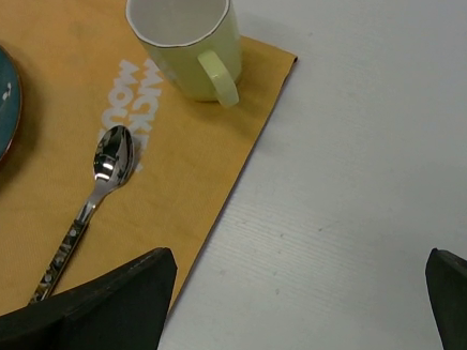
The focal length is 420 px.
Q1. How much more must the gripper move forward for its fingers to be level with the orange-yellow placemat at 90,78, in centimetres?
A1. 30.0

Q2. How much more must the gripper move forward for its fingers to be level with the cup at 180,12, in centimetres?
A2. 25.7

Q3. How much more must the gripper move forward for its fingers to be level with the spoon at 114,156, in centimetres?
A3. 20.6

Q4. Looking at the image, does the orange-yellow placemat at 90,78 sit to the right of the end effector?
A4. no

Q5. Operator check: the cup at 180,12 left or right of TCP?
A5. left

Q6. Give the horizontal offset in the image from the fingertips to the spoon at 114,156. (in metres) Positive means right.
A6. -0.175

